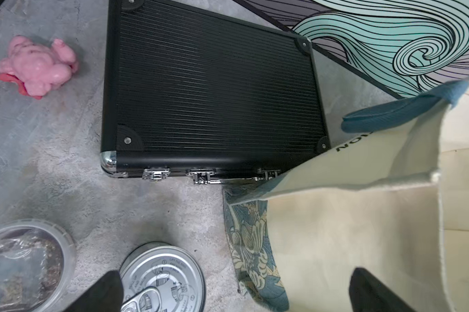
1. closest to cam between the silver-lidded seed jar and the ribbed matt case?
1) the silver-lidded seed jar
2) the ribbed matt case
1)
